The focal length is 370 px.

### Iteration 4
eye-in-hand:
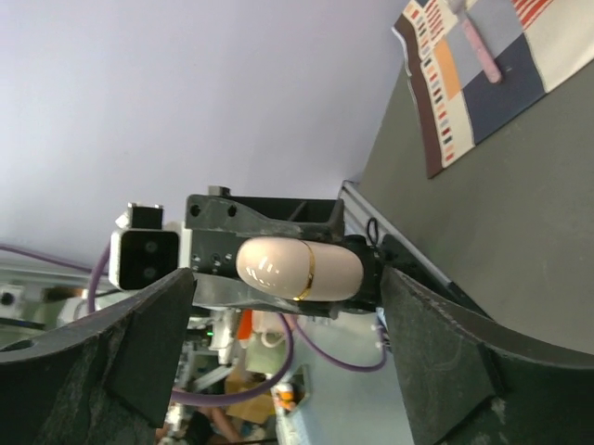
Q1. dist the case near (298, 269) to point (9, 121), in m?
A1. 0.637 m.


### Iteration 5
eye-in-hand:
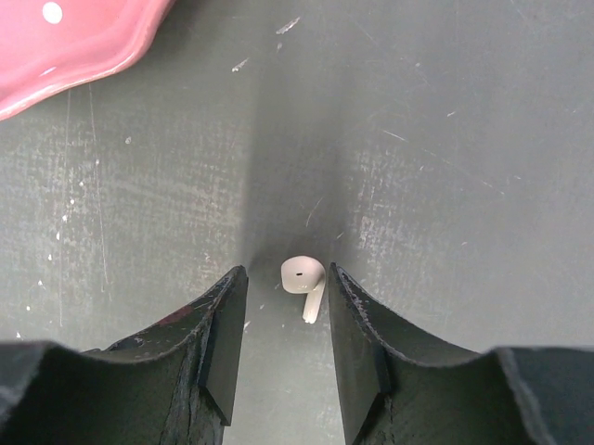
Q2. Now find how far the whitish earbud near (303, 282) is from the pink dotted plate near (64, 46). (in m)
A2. 0.121 m.

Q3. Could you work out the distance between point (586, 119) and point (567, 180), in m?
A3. 0.024 m.


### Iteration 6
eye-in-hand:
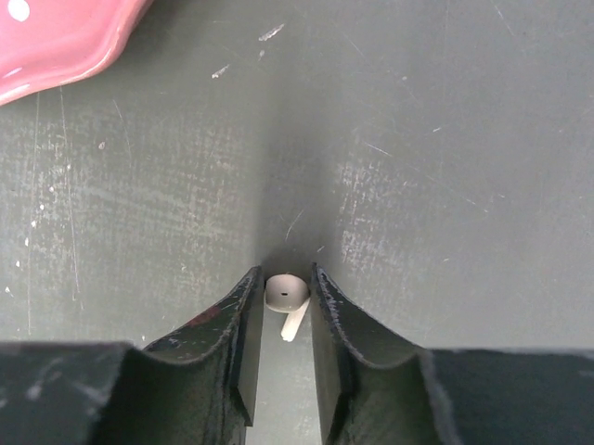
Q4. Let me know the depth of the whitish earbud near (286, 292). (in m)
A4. 0.144 m.

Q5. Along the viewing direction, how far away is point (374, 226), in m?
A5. 0.148 m.

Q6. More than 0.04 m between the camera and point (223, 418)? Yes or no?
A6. Yes.

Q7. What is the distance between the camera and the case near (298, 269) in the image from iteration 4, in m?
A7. 0.128 m.

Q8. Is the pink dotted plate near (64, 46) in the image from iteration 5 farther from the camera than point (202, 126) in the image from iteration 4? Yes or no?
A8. No.

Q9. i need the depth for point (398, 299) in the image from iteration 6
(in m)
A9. 0.157 m.

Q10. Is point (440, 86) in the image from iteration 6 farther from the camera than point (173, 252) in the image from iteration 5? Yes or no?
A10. No.

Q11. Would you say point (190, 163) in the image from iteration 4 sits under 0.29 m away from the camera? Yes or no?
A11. No.

